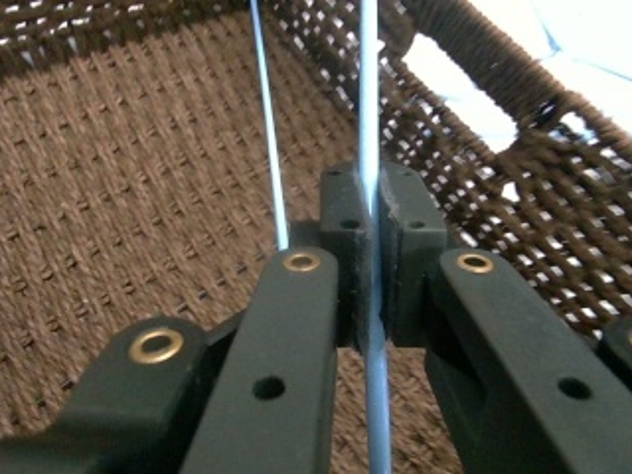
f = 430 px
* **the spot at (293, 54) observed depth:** 31 cm
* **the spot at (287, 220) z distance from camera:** 25 cm
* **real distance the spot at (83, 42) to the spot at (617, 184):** 30 cm
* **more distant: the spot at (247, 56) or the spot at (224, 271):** the spot at (247, 56)
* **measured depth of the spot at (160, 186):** 24 cm
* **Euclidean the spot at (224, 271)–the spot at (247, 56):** 16 cm
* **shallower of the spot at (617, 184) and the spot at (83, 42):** the spot at (617, 184)
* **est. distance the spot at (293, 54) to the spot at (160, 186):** 14 cm
